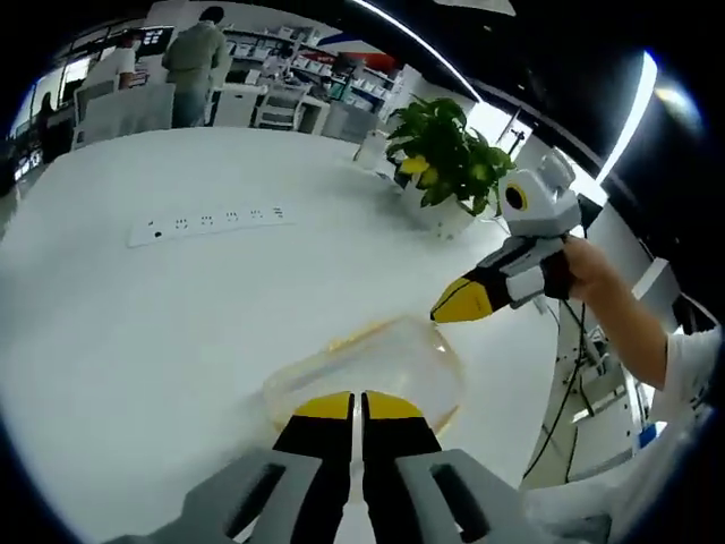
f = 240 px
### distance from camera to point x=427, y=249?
About 518 millimeters.

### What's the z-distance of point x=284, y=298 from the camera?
Looks like 277 millimeters.

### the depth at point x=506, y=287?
Maybe 159 millimeters.

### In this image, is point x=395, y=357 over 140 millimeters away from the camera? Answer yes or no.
Yes

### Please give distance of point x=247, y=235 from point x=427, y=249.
I get 372 millimeters.

